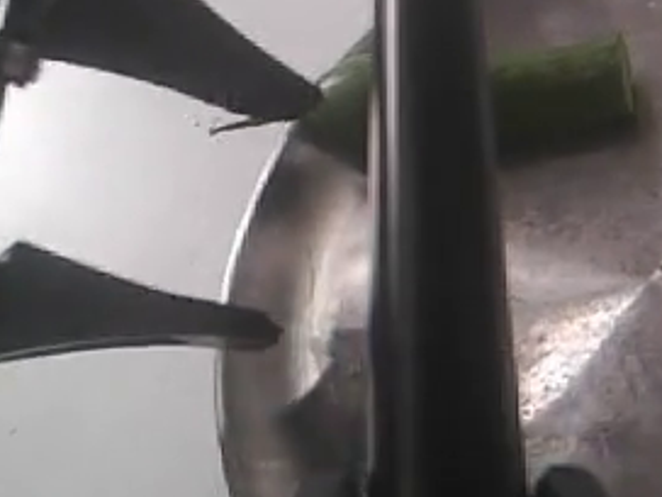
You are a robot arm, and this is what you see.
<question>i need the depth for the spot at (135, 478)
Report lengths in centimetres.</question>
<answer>38.3</answer>
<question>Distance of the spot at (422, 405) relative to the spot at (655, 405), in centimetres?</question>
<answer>20.7</answer>
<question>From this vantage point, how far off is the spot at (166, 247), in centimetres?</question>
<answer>42.4</answer>
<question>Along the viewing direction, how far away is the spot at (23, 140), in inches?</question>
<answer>19.3</answer>
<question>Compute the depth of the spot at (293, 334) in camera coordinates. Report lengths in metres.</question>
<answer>0.367</answer>
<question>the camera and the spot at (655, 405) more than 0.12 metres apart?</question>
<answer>yes</answer>
